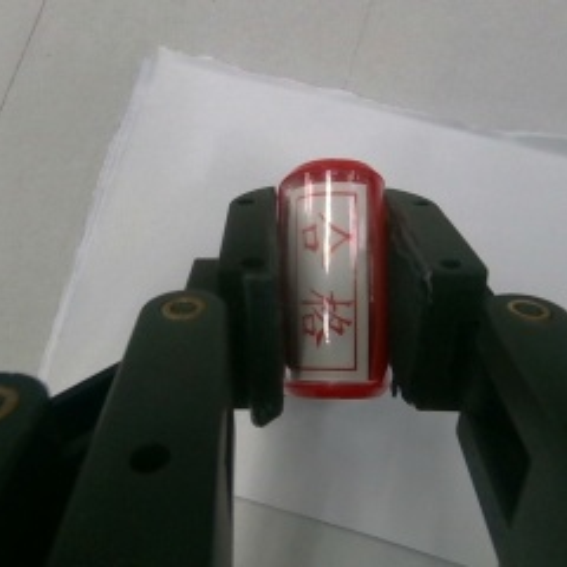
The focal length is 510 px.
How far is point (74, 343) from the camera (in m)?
0.13
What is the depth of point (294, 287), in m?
0.10
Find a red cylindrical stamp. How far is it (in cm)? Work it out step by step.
Location: (331, 232)
Endpoints: (333, 159), (333, 395)
Apparent size = 395 - 159 = 236 px
Physical size ≈ 4.7 cm
Distance = focal length * physical size / apparent size = 510 * 4.7 / 236 = 10.2 cm
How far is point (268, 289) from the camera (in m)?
0.08
